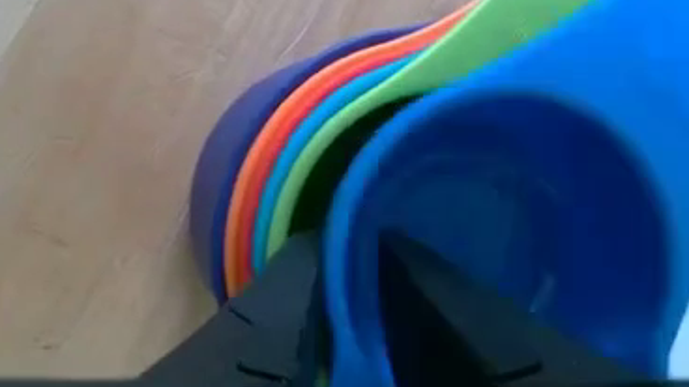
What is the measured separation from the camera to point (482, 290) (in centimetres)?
8.2

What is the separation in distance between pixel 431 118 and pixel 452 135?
11 mm

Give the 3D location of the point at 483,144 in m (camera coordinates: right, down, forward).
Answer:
(0.025, -0.009, 0.112)

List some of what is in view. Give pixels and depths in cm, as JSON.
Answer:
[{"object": "light blue cup", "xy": [532, 230], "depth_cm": 12.0}]

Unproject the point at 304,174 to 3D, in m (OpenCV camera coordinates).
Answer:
(-0.007, -0.003, 0.107)

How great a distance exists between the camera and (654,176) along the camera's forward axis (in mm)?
103

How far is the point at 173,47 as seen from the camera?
15.1 centimetres

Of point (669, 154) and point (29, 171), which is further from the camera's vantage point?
point (29, 171)

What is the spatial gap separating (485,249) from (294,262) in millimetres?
45

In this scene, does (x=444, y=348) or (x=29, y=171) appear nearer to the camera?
(x=444, y=348)

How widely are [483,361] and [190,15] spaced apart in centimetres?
12.1

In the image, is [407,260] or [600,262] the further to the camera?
[600,262]

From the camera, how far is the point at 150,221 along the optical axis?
155 millimetres

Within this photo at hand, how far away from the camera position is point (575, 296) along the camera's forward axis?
119mm

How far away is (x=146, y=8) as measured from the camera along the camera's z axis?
0.483ft

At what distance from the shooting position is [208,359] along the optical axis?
0.062 metres

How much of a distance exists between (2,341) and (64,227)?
0.031 metres

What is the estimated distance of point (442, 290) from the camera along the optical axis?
0.081 m
